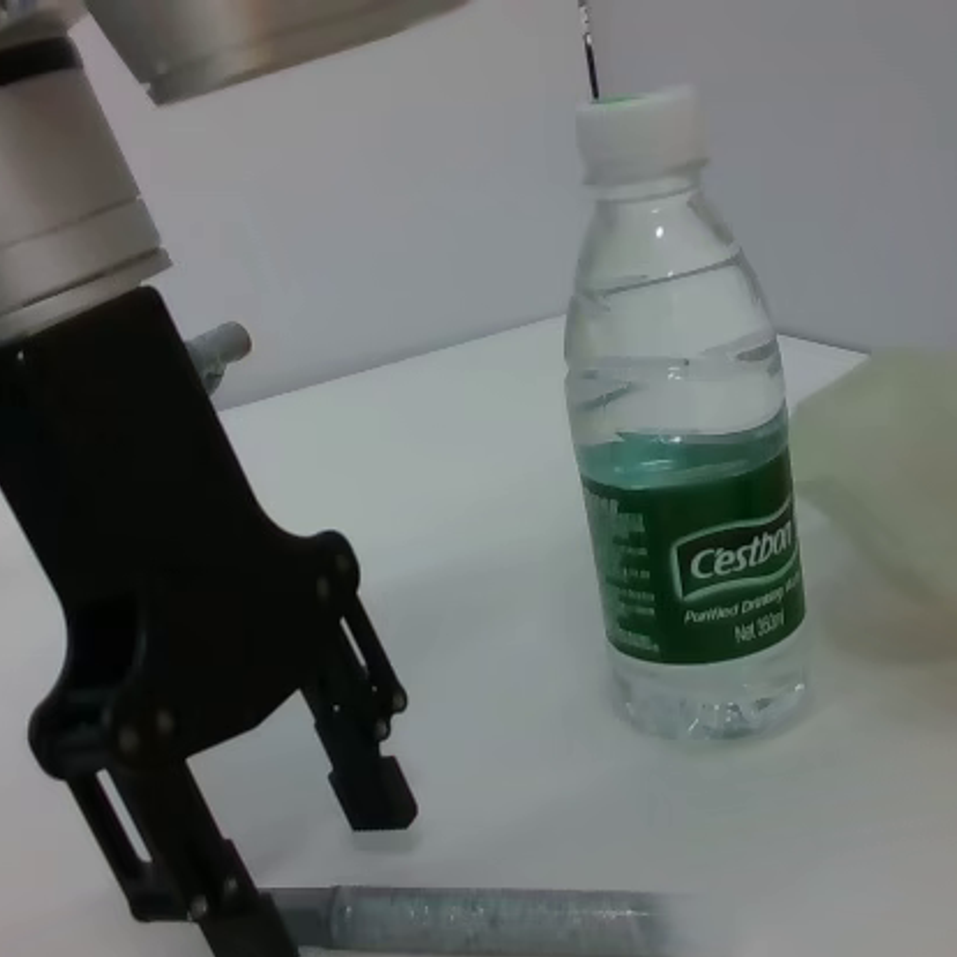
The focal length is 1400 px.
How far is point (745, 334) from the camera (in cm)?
37.0
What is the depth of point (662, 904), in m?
0.34
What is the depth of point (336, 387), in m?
0.87
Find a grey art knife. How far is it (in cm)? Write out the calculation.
Location: (491, 925)
Opposite edges: (498, 954), (499, 890)
Size in the image = sqrt((499 - 498)^2 + (954 - 890)^2) = 64 px
Real size: about 1.6 cm
Depth = focal length * real size / size in the image = 1400 * 1.6 / 64 = 35.0 cm
